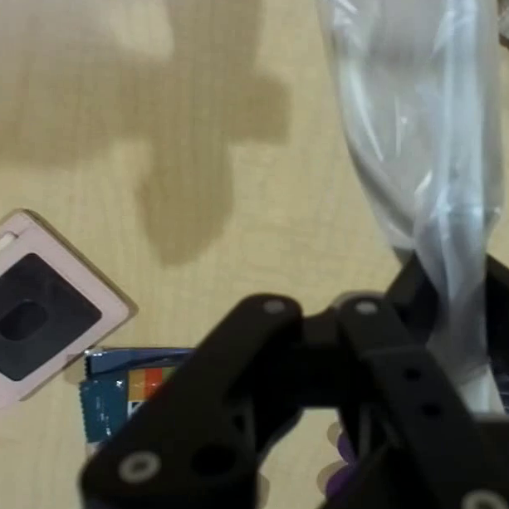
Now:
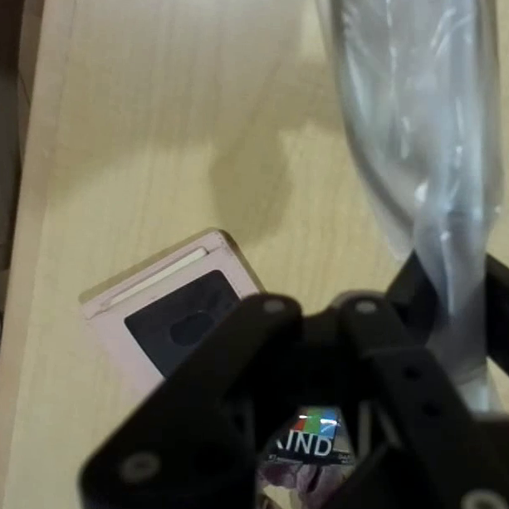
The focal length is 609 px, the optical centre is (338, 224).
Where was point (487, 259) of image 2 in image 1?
on the gripper
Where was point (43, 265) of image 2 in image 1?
out of view
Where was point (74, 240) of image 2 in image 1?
out of view
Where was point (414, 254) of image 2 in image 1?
on the gripper
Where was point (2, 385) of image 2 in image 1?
out of view
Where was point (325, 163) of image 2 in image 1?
[117, 118]
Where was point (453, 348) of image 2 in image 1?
on the gripper
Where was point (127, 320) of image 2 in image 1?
out of view
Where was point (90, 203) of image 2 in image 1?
out of view
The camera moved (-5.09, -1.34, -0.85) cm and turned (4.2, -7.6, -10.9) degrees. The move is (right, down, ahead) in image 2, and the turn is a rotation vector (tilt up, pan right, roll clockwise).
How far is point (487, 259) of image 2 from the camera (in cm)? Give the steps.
Same point in image 1: it moves with the camera, so can't triangulate
Depth ≈ 15.2 cm
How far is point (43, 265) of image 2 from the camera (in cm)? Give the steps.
Same point in image 1: out of view, so can't triangulate
Depth ≈ 38.8 cm
